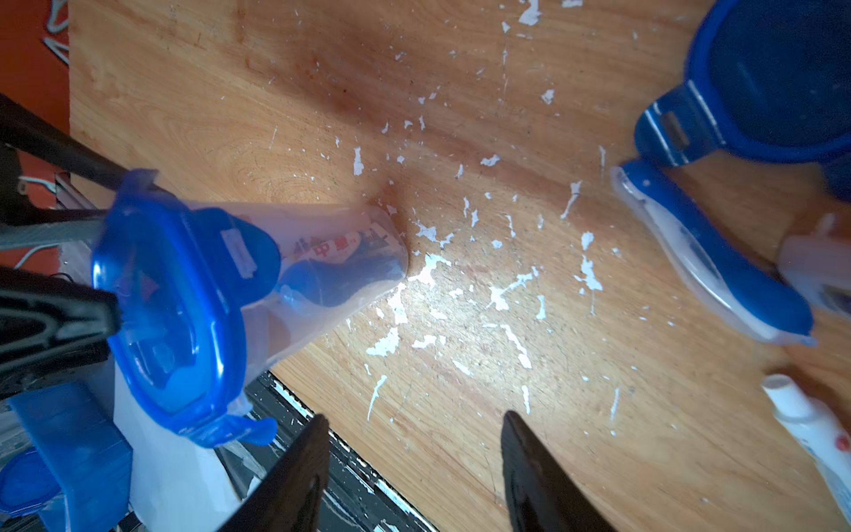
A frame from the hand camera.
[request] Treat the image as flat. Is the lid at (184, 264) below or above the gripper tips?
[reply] above
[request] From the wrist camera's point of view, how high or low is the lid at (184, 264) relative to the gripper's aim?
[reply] up by 1.7 inches
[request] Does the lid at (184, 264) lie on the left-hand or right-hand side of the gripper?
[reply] left
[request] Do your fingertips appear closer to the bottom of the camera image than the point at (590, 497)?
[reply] no
